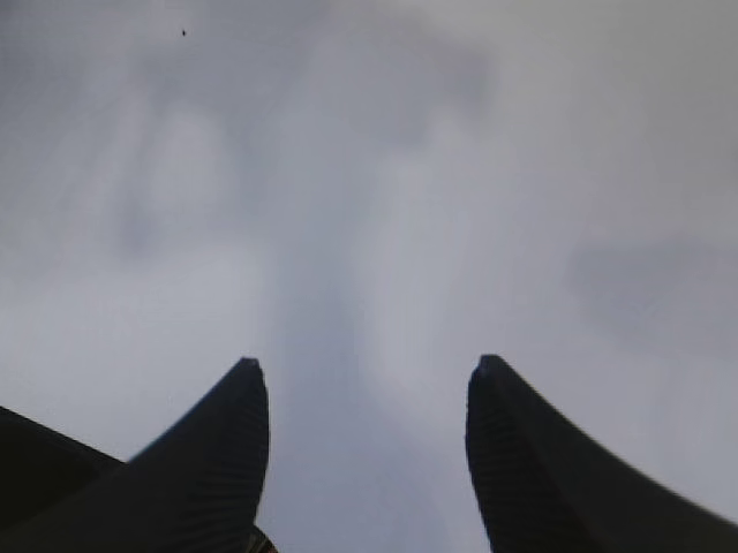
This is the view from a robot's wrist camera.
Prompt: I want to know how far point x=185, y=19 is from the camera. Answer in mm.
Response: Estimated at 274 mm.

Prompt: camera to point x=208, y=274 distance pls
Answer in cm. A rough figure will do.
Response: Estimated at 29 cm.

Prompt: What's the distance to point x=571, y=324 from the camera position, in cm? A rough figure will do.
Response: Close to 30 cm.

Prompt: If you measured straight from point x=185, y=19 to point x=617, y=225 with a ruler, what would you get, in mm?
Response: 239 mm

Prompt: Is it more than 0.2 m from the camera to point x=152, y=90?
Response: yes

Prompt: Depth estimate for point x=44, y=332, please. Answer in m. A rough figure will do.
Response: Estimated at 0.29 m.

